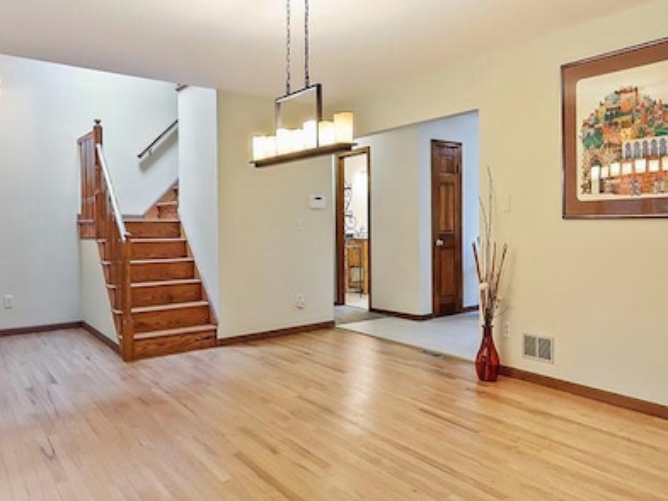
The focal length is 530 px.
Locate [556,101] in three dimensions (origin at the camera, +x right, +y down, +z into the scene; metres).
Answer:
(1.66, -1.11, 3.70)

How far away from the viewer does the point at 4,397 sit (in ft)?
13.7

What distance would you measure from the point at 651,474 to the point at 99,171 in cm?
565

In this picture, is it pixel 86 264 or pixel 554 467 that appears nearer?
pixel 554 467

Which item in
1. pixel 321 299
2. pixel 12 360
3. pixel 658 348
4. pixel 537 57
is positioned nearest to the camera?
pixel 658 348

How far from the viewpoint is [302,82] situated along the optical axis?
16.9 feet

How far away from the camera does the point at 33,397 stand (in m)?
4.16

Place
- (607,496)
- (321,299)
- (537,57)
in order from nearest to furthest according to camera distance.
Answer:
(607,496)
(537,57)
(321,299)

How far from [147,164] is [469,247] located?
4649mm

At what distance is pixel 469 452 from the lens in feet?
9.38

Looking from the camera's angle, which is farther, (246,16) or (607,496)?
(246,16)

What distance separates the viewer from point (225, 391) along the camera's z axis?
4.11 m

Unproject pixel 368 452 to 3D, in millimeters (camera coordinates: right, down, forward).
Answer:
(203, 1090, 2929)

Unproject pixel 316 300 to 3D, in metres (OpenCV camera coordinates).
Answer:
(-0.18, 0.57, 6.26)

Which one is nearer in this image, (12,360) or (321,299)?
(12,360)

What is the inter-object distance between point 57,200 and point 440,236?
15.7 feet

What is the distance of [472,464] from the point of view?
2717mm

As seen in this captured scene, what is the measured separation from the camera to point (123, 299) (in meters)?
5.17

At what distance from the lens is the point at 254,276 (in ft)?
19.1

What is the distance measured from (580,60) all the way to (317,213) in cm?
344

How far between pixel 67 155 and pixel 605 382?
6.45 m

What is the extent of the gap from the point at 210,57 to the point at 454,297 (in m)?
4.33

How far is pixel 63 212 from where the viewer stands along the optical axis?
682 centimetres
